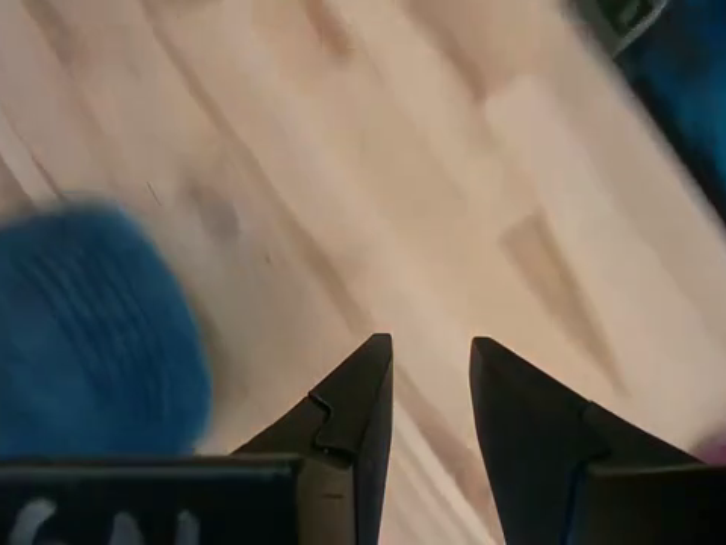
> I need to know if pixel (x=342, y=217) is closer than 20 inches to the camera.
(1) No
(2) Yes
2
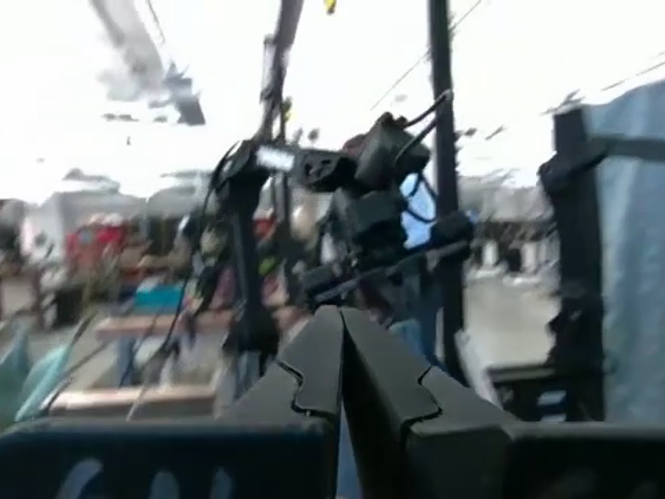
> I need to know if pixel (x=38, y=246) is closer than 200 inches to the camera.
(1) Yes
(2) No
1
